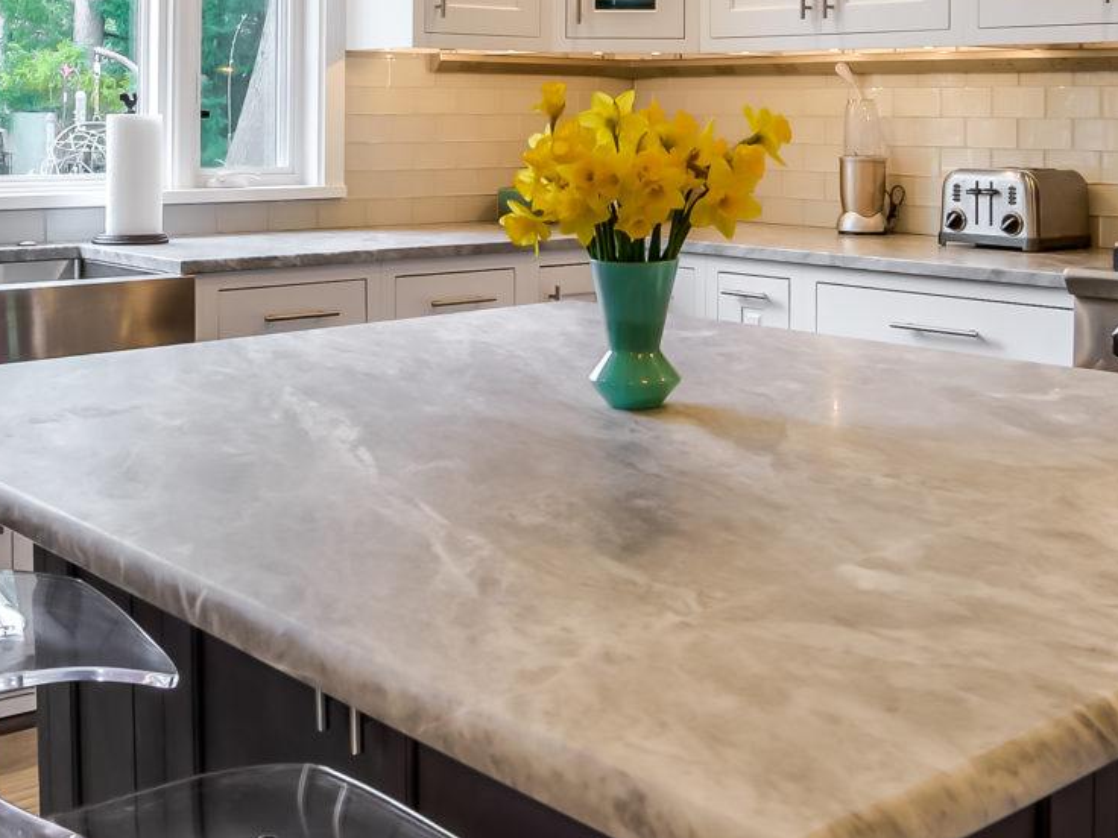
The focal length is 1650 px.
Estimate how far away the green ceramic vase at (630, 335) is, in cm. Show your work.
Edge pixels: (634, 261), (636, 411)
True size ~ 17.6 cm
Size in the image = sqrt((636 - 634)**2 + (411 - 261)**2) = 150 px
Distance = focal length * true size / size in the image = 1650 * 17.6 / 150 = 193.6 cm
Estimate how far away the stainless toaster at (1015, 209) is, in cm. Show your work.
Edge pixels: (940, 209), (1090, 209)
True size ~ 35.3 cm
Size in the image = 1090 - 940 = 150 px
Distance = focal length * true size / size in the image = 1650 * 35.3 / 150 = 388.3 cm
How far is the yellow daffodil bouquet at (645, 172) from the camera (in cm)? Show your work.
Edge pixels: (512, 180), (761, 210)
True size ~ 27.8 cm
Size in the image = sqrt((761 - 512)**2 + (210 - 180)**2) = 251 px
Distance = focal length * true size / size in the image = 1650 * 27.8 / 251 = 182.7 cm
